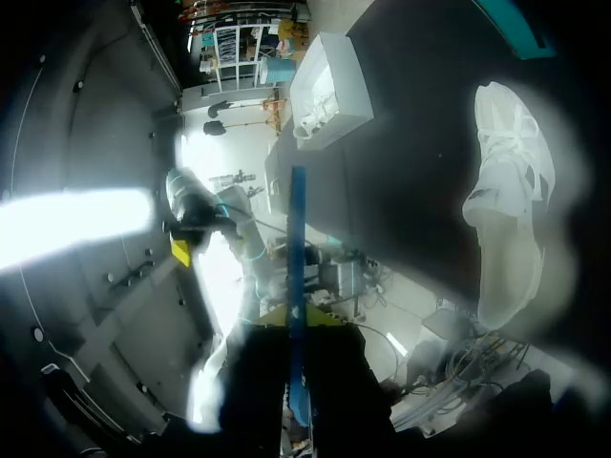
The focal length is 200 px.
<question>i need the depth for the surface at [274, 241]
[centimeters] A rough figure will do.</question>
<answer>I'd say 479 cm.</answer>
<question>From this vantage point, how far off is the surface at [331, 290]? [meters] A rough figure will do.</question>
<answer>It's 2.14 m away.</answer>
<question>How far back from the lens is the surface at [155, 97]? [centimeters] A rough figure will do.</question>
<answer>Roughly 283 cm.</answer>
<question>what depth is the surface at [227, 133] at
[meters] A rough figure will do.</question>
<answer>Around 4.16 m.</answer>
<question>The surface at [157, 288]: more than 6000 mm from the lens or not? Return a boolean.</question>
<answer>False</answer>
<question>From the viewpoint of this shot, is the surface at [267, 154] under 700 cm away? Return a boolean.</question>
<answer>True</answer>
